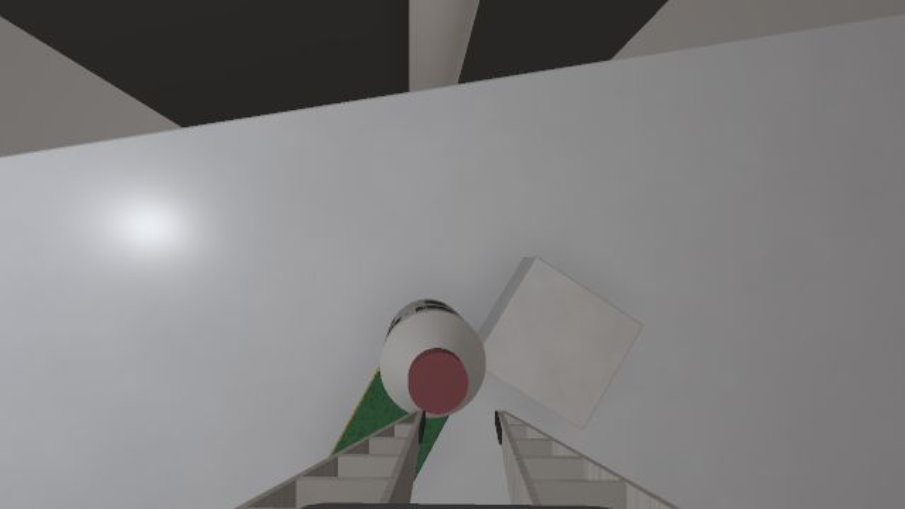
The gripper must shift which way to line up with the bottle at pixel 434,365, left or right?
left
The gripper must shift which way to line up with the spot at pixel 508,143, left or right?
right
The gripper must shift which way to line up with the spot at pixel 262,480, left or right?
left
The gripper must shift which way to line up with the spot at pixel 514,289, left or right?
right
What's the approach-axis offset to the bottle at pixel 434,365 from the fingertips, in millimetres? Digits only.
48
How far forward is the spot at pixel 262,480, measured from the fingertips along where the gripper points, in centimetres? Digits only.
16.3
